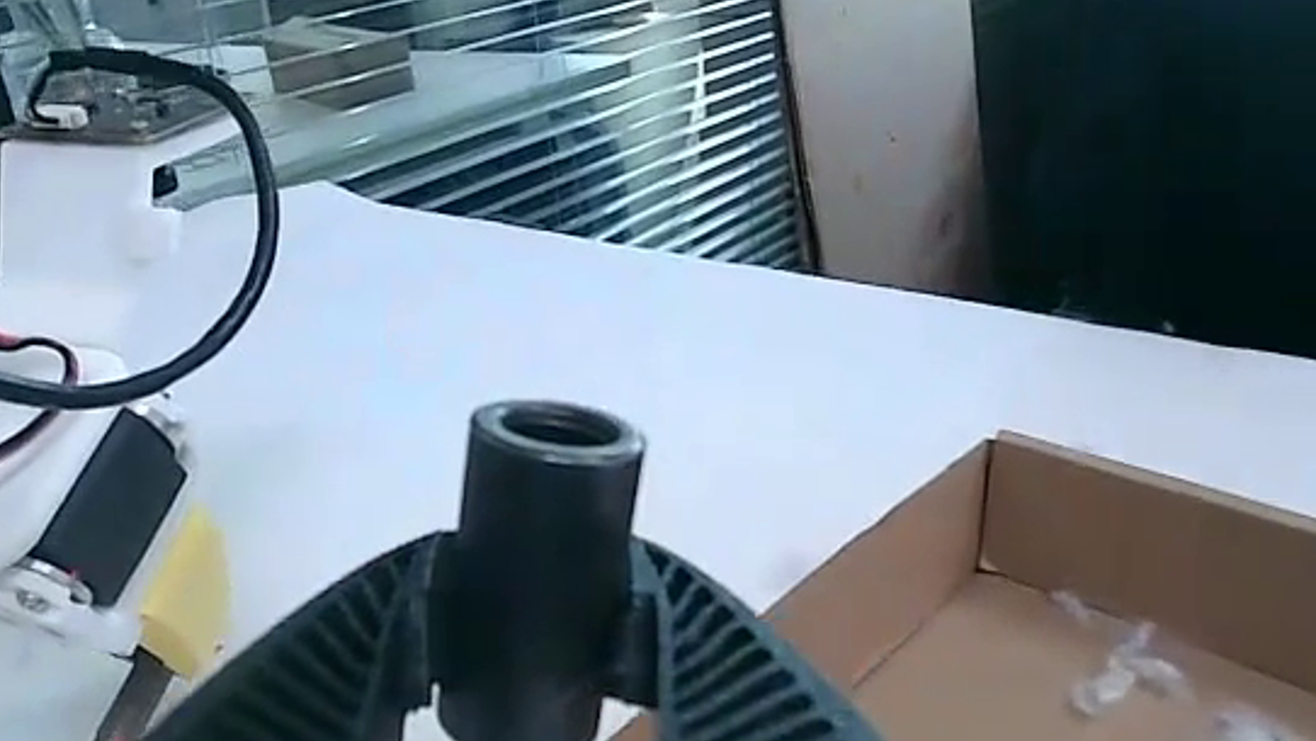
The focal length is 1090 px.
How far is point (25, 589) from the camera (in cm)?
20.1
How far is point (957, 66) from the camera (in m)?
1.027
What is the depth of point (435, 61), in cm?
88.0
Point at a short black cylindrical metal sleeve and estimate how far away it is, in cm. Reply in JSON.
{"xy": [547, 494], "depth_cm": 10.4}
